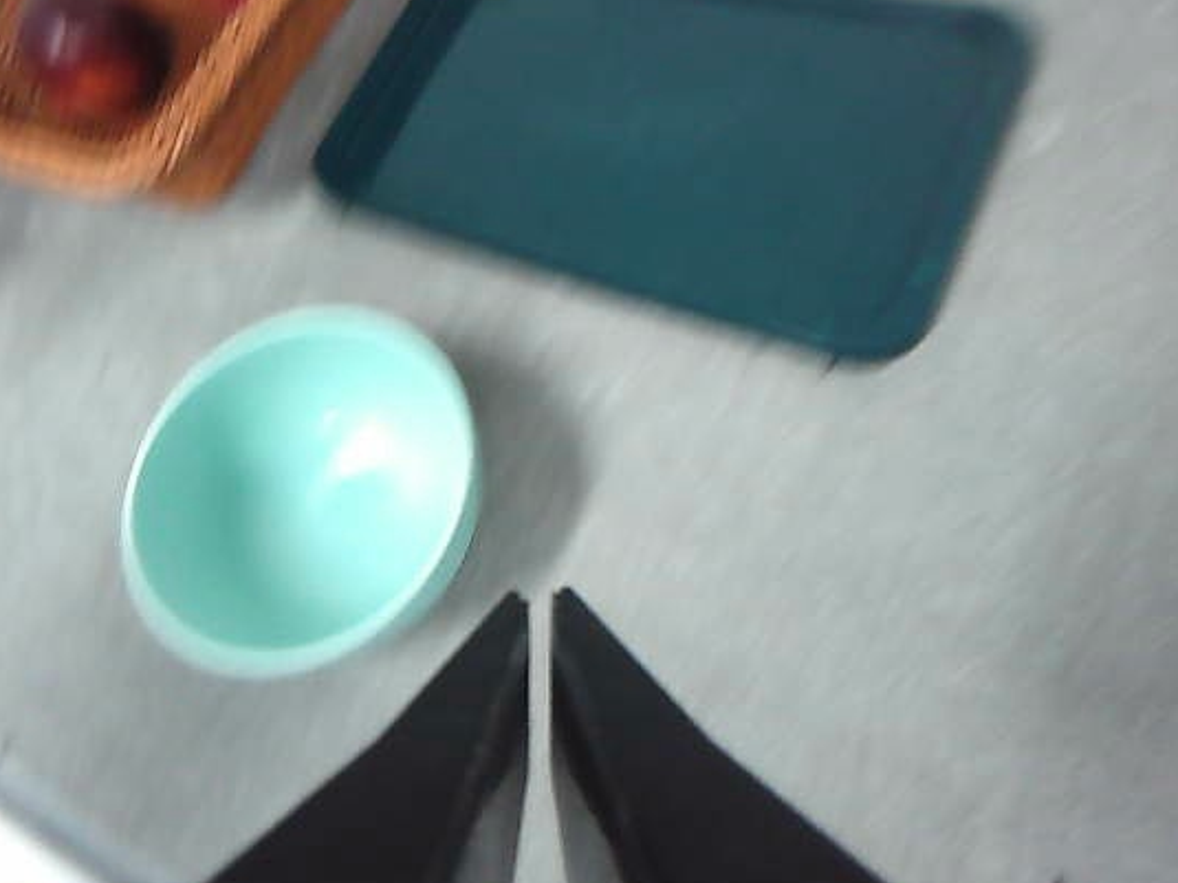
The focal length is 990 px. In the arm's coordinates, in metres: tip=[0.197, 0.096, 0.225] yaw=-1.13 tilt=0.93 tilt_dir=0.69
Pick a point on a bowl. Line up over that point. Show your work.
Bowl: at (300, 487)
Where the gripper would land: (748, 818)
Gap right in the picture ≈ -0.155 m
Gap up in the picture ≈ 0.119 m
Picture right, in the arm's axes = (cos(yaw), sin(yaw)) = (cos(-1.13), sin(-1.13)) = (0.427, -0.904)
Picture up, in the arm's axes = (-sin(yaw), cos(yaw)) = (0.904, 0.427)
Move = gap right × picture right + gap up × picture up = -0.155 × (0.427, -0.904) + 0.119 × (0.904, 0.427) = (0.041, 0.191) m
Target = tip + move = (0.197, 0.096) + (0.041, 0.191) = (0.238, 0.287) m
Length of the move = √(0.041² + 0.191²) = 0.195 m
Already lined up (within 0.02 m)? 0.195 ≥ 0.02, so no
